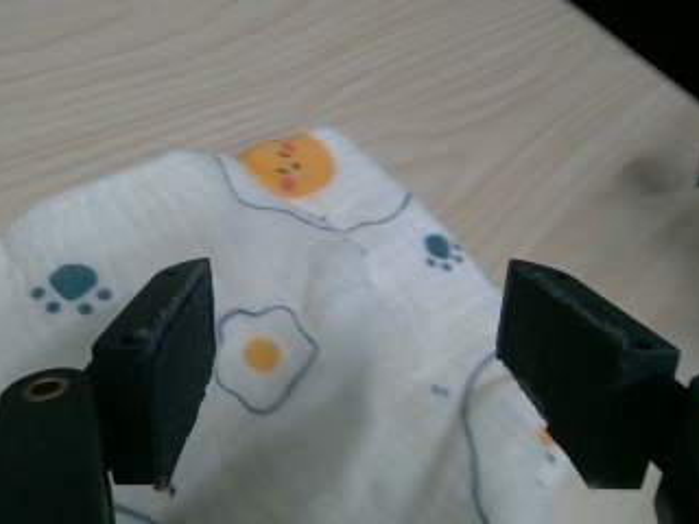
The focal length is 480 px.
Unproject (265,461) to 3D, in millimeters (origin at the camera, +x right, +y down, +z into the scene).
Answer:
(-22, 52, 123)

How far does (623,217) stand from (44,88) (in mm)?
257

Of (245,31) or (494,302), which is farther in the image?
(245,31)

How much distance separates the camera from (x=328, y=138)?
184mm

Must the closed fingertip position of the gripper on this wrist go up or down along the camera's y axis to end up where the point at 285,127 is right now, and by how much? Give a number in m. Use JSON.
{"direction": "up", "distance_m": 0.063}

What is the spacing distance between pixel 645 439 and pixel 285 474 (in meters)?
0.09

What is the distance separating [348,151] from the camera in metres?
0.18

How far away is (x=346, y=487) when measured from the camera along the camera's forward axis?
0.419ft

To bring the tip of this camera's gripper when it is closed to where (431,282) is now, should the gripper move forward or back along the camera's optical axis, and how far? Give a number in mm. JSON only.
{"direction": "forward", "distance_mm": 46}

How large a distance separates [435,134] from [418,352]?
0.12m

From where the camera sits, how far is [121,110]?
172mm

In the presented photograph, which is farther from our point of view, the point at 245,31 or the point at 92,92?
the point at 245,31

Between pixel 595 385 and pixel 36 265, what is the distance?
13.4 centimetres

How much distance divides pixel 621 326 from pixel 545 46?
0.942 feet

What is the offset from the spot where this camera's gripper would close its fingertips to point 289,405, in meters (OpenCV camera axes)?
(-0.018, 0.032, 0.015)

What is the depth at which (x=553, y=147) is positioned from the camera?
0.822 feet

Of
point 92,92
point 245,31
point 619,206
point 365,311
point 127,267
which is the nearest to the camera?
point 127,267

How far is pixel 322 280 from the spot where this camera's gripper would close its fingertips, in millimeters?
36

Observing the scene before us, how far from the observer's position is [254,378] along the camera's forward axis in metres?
0.13

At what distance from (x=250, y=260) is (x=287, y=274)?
0.01 meters

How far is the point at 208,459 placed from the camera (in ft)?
0.39

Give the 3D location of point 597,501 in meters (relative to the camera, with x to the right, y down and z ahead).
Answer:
(0.076, 0.074, 0.150)

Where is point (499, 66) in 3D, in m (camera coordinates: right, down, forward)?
(0.085, -0.112, 0.277)

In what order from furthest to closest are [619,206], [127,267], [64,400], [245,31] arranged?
[619,206]
[245,31]
[127,267]
[64,400]

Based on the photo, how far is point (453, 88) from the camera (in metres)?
0.25

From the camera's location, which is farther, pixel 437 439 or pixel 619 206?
pixel 619 206

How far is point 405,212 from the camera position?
17.5 centimetres
